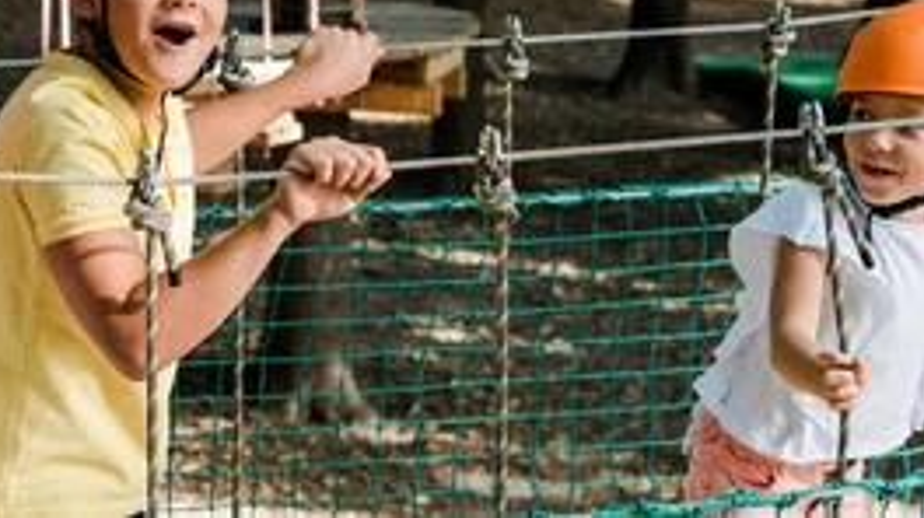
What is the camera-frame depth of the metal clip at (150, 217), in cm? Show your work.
Edge pixels: (141, 151), (172, 285)
Actual size across the view ≈ 12.2 cm
Apparent size = √((172 − 141)² + (285 − 151)²) = 138 px
Focal length ≈ 2900 px
Depth = focal length × actual size / apparent size = 2900 × 12.2 / 138 = 256.4 cm
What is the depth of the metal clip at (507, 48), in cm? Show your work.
Edge pixels: (508, 12), (508, 83)
Actual size across the view ≈ 8.6 cm
Apparent size = 83 − 12 = 71 px
Depth = focal length × actual size / apparent size = 2900 × 8.6 / 71 = 351.3 cm
